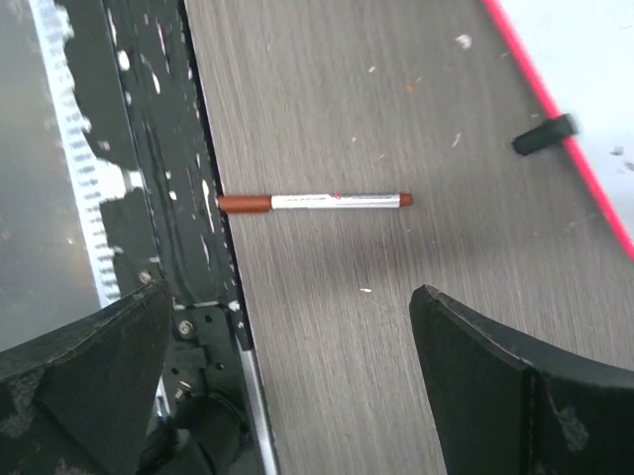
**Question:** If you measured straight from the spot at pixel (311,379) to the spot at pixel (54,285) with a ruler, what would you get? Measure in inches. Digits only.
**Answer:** 9.5

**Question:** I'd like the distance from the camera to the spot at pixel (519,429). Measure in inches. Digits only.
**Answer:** 3.1

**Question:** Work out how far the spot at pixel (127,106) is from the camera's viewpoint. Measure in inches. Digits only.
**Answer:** 13.3

